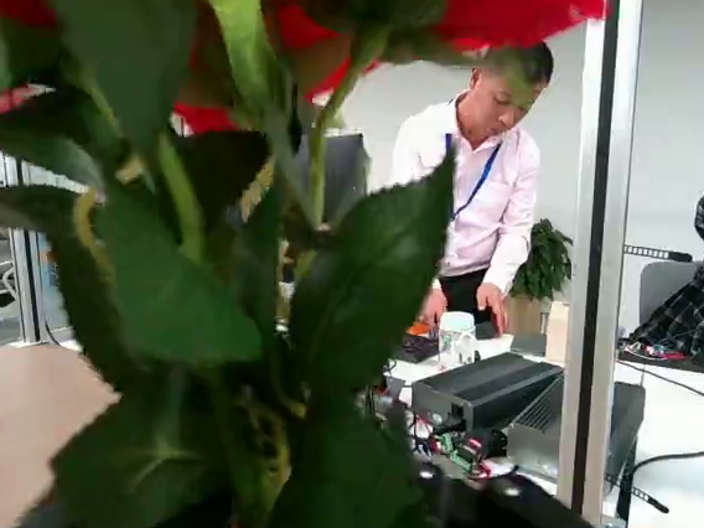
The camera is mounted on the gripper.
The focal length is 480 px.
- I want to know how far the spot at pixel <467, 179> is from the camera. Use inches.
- About 52.0 in.
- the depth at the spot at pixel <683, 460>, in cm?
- About 61.0 cm.
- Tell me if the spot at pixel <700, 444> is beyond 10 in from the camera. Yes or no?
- Yes.
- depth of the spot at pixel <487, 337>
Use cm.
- About 119.0 cm.
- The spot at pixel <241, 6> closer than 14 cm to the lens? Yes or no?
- Yes.
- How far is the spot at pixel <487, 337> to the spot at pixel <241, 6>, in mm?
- About 1186 mm.
